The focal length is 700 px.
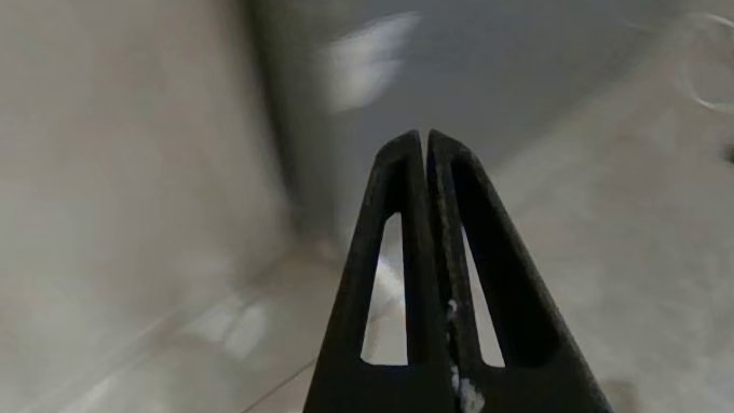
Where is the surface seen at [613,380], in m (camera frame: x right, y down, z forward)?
(0.337, 0.237, 0.982)

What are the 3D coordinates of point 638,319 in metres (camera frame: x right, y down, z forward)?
(0.384, 0.160, 1.015)

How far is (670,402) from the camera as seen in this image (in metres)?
0.974

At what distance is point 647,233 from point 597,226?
0.243ft

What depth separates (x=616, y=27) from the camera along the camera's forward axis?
2.783ft

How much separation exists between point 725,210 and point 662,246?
0.120m

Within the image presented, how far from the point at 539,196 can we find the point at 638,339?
0.805 feet

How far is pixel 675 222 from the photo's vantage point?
3.505 ft

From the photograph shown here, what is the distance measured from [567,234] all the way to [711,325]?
23.4 centimetres

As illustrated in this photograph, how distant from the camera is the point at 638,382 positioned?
0.985m

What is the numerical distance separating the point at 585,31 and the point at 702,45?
548mm

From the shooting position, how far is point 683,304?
3.354 ft

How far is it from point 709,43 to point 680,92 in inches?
4.52

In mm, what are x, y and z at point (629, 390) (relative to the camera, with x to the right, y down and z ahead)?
(357, 251, 978)

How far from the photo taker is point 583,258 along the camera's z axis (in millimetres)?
1047

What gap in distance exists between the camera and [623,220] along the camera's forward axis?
106.8 cm

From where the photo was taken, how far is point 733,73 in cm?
116.1

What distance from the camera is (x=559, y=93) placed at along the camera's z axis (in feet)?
3.074
